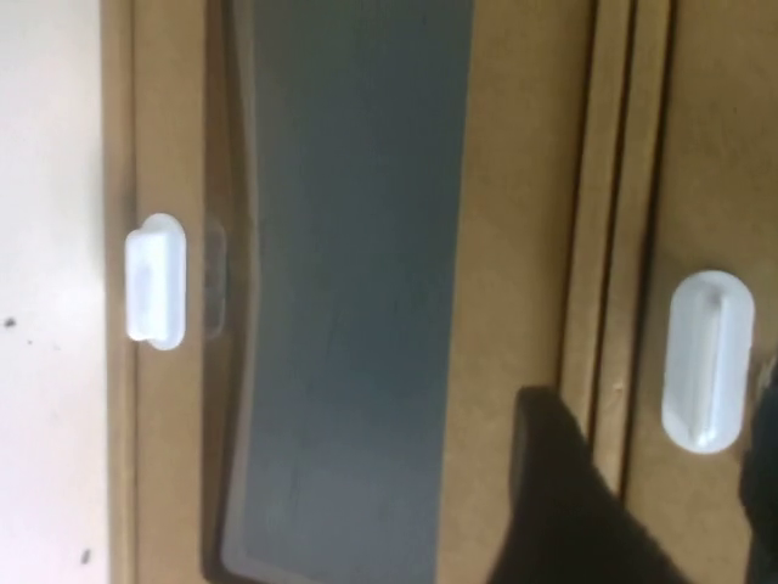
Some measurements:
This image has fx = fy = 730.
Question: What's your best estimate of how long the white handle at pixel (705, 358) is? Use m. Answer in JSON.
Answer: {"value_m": 0.039}

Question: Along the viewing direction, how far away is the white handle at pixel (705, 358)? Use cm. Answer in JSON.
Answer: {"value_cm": 15.2}

